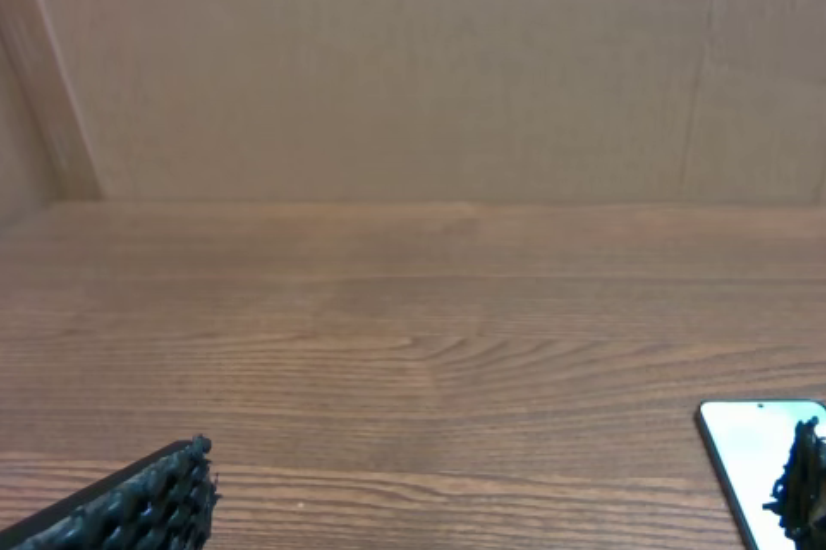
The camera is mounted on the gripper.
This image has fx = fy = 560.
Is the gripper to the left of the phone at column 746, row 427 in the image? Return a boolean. True
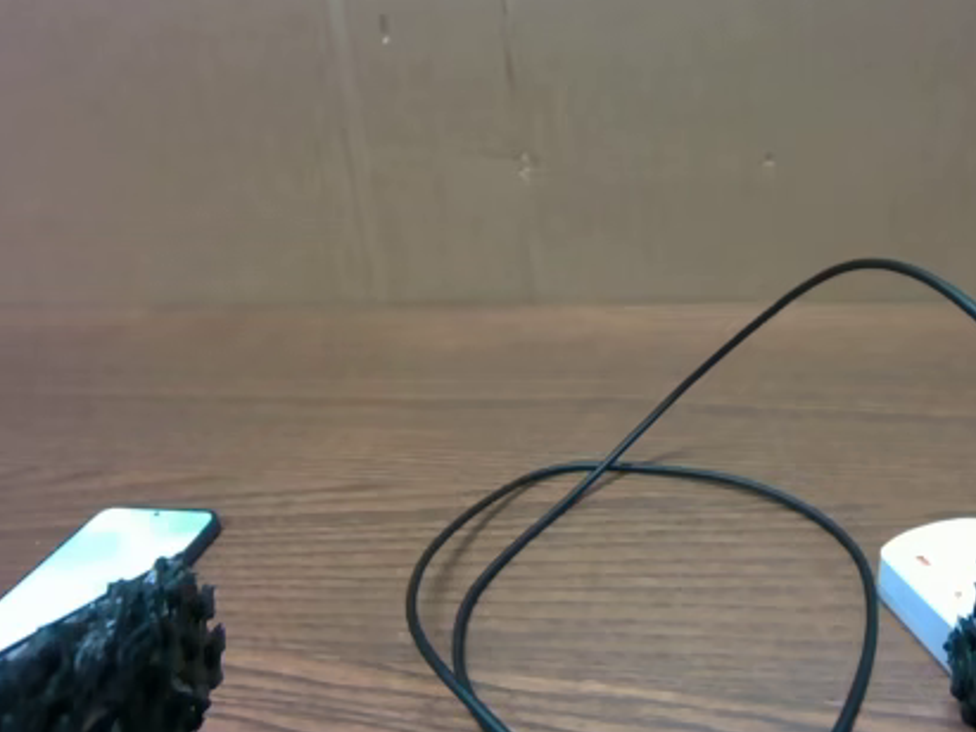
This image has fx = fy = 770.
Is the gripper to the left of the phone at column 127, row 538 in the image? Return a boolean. False
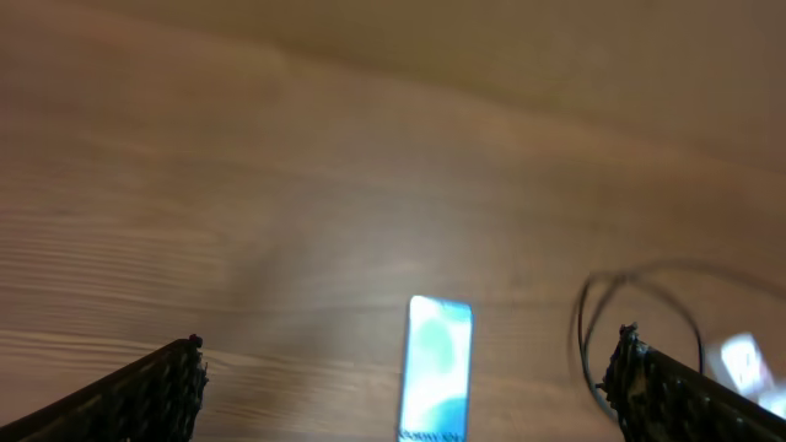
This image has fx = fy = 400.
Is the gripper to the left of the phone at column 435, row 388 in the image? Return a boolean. True
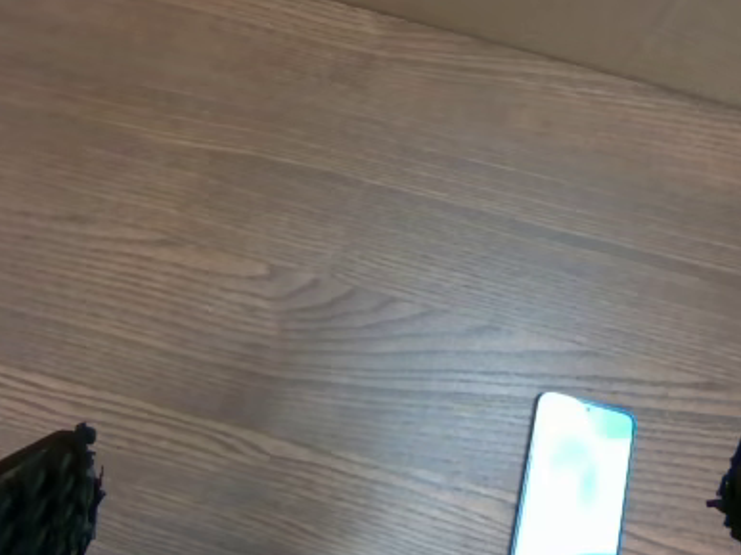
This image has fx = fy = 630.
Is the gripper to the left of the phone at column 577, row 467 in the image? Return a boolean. True
